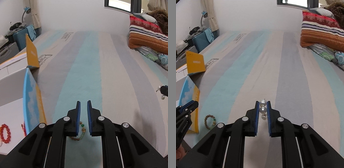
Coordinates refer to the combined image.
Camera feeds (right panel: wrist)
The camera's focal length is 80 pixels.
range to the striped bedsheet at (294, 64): 0.439m
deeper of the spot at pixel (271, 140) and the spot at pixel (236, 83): the spot at pixel (236, 83)
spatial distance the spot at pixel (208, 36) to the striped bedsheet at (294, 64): 1.254m
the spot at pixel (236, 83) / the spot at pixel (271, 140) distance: 0.278m
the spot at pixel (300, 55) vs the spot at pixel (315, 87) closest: the spot at pixel (315, 87)
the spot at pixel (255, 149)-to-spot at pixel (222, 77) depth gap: 0.218m
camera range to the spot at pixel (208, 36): 0.871m
